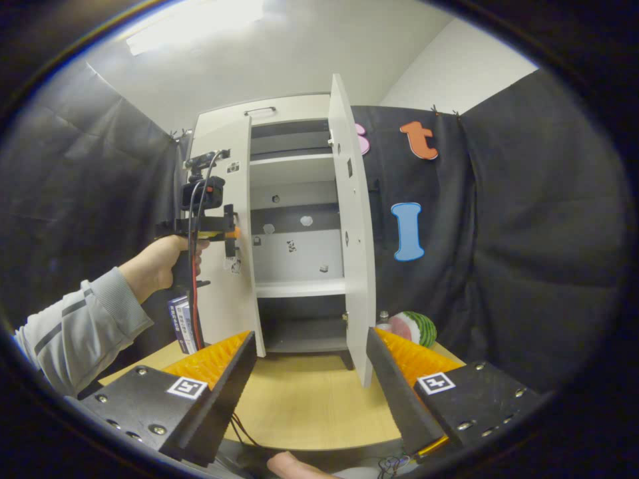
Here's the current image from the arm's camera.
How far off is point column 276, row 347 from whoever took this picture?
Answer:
Roughly 23.4 in.
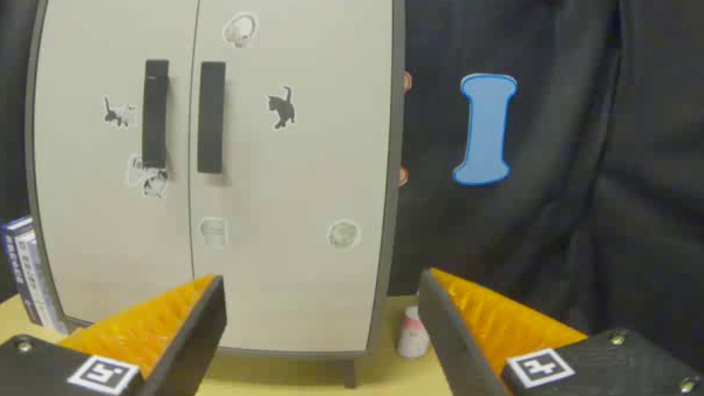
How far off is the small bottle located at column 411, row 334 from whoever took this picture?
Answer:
Roughly 33.0 in.
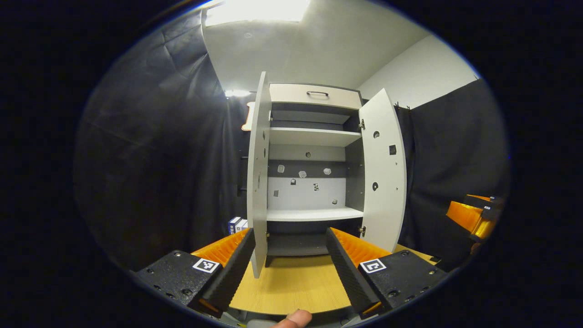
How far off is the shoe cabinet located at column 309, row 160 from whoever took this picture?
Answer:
Roughly 36.4 in.
